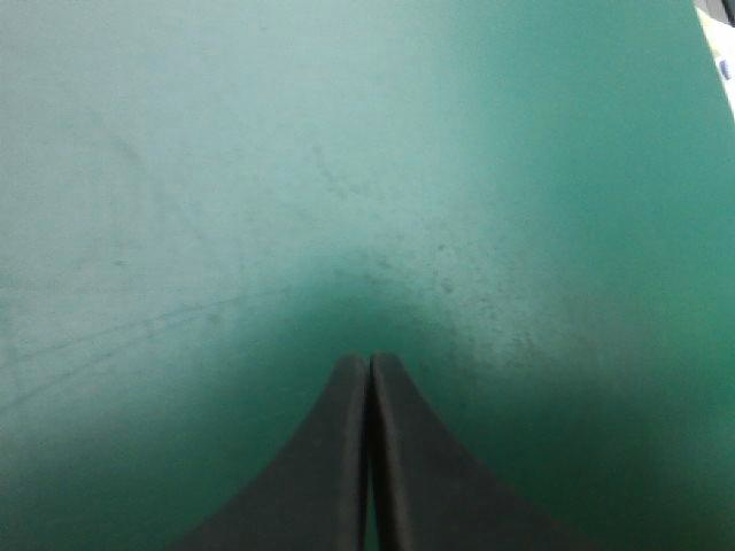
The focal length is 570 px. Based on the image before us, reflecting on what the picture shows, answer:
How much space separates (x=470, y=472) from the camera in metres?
0.07

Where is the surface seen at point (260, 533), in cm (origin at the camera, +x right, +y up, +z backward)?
(-1.1, -3.0, -6.1)

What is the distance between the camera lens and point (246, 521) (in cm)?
6.4

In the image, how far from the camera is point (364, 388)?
0.330 ft

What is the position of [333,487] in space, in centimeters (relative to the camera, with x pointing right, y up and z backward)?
(-0.4, -3.0, -7.1)

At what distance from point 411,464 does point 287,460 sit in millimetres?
17

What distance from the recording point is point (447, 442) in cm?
8.2

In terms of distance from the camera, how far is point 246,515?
0.213 feet

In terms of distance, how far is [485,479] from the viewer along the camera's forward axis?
73mm

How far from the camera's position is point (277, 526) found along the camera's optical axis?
62 mm

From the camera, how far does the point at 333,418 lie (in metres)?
0.09

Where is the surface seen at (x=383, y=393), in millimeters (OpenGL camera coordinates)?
(3, -25, -97)

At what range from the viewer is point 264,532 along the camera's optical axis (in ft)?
0.20
